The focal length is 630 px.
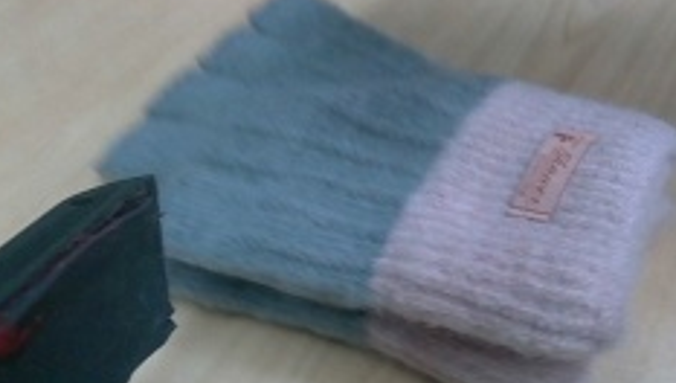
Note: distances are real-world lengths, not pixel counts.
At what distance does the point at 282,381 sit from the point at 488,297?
5.5cm

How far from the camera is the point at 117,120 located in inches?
8.99

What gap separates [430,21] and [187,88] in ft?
0.336

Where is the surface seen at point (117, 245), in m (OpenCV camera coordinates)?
(-0.027, 0.007, 0.080)

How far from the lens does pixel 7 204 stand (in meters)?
0.204

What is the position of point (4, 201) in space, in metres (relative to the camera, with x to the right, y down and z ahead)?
(-0.103, 0.003, 0.205)

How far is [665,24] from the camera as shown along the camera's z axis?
24.4 cm

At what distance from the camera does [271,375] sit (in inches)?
6.12

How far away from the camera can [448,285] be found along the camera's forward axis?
13.6 cm

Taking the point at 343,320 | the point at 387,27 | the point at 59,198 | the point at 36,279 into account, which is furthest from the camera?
the point at 387,27

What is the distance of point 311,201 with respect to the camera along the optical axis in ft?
0.582

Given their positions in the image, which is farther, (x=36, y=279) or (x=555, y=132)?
(x=555, y=132)

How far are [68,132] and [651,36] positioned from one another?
0.221 m

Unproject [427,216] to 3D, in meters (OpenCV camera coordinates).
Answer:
(0.022, 0.006, 0.152)

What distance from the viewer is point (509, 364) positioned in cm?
13.6

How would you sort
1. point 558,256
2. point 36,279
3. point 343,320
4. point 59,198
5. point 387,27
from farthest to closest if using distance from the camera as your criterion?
point 387,27
point 59,198
point 343,320
point 558,256
point 36,279

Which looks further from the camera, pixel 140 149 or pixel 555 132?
pixel 140 149

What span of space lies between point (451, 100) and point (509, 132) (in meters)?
0.029

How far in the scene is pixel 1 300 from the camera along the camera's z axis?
0.210 feet

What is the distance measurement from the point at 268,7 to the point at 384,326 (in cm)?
14.3

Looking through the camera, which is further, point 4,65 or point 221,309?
point 4,65

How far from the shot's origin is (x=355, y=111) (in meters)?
0.201

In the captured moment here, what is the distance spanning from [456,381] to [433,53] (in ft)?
0.452
